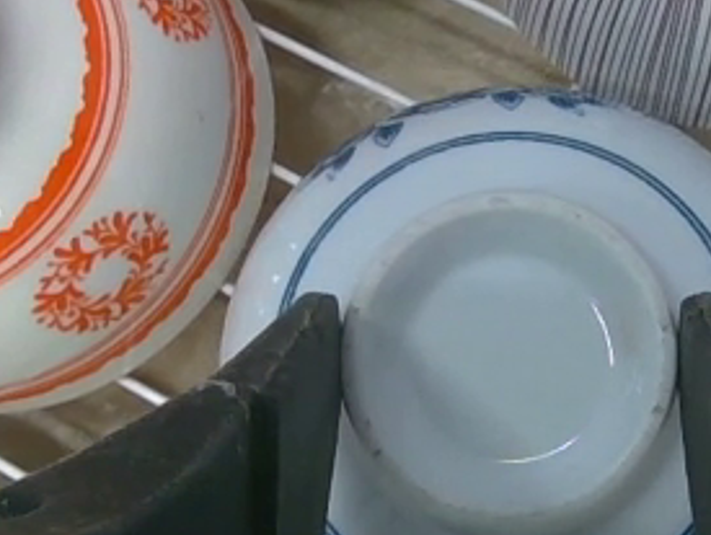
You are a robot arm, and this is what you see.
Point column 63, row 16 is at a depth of 18.4 cm.
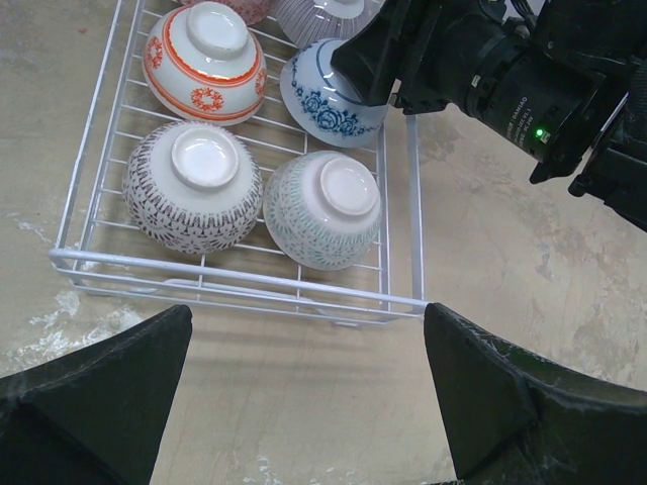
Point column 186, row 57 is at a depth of 31.6 cm.
